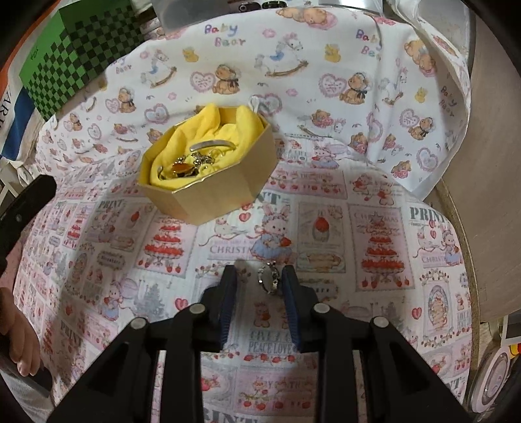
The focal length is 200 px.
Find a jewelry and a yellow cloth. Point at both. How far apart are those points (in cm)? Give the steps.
Jewelry: pixel (270, 265), depth: about 12.6 cm
Yellow cloth: pixel (205, 127), depth: about 18.8 cm
Gap across the image: about 14.2 cm
Depth gap = 18.8 - 12.6 = 6.2 cm
Straight-line distance = sqrt(gap across the image^2 + depth gap^2) = sqrt(14.2^2 + 6.2^2) = 15.5 cm
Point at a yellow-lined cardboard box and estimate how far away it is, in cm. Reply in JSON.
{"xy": [236, 185], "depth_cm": 13.5}
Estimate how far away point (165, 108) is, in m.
0.19
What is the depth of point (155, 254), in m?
0.15
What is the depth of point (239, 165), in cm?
12.4
